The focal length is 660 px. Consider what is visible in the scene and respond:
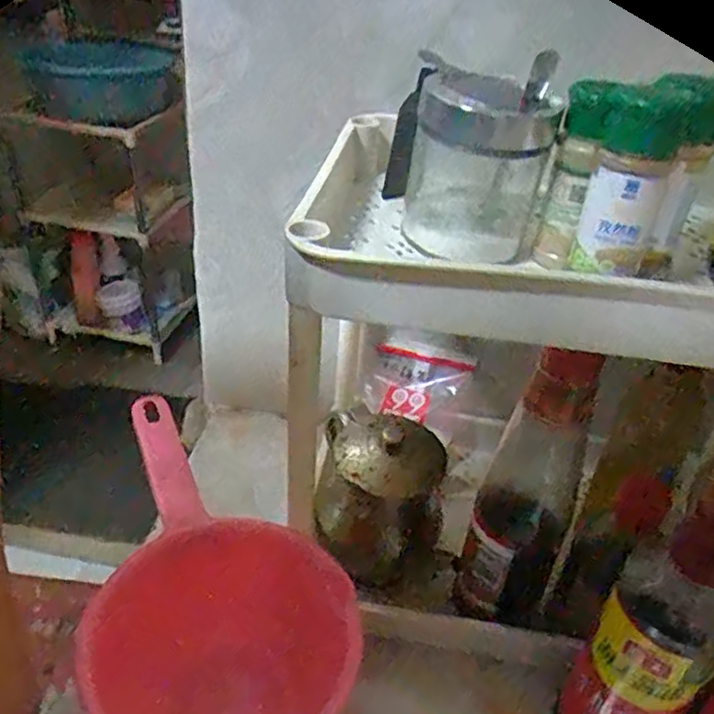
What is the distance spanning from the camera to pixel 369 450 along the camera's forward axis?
1.556 ft

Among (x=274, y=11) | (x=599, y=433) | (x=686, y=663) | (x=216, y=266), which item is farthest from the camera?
(x=216, y=266)

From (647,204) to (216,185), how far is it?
12.95 inches

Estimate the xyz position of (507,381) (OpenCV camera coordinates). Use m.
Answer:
(0.131, 0.021, 0.574)

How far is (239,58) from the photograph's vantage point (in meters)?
0.475

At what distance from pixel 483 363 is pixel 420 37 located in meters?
0.269

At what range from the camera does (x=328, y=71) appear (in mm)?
467

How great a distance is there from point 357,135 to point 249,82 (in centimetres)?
9.4

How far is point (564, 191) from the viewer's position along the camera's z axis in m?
0.380

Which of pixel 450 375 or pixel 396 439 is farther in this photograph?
pixel 450 375

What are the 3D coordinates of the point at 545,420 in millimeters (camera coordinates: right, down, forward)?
(120, 41, 420)

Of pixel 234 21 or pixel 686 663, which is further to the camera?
pixel 234 21

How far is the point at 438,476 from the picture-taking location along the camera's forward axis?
47.1 centimetres

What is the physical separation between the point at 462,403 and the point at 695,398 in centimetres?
29.5

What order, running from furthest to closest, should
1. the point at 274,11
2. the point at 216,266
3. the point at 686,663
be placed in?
the point at 216,266 → the point at 274,11 → the point at 686,663

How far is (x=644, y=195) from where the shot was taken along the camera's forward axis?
0.317m

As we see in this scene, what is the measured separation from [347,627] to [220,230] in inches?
12.81

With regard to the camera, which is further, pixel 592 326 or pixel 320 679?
pixel 320 679

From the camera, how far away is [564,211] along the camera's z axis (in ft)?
1.221

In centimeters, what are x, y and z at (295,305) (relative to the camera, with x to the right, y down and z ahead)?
(-3.2, -2.7, 34.3)

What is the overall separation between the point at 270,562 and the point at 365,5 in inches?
14.59

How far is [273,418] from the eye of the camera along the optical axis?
0.659 m

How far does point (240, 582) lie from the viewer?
425 mm
